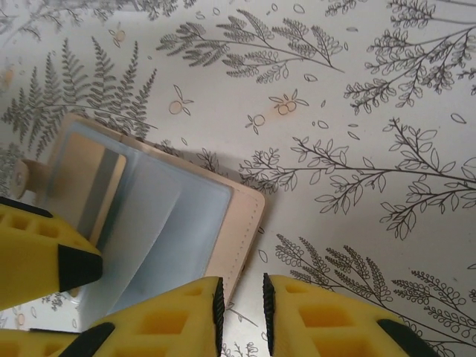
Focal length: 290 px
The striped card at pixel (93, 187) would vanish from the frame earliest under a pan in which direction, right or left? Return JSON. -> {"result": "right"}
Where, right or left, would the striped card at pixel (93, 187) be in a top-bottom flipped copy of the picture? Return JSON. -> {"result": "left"}
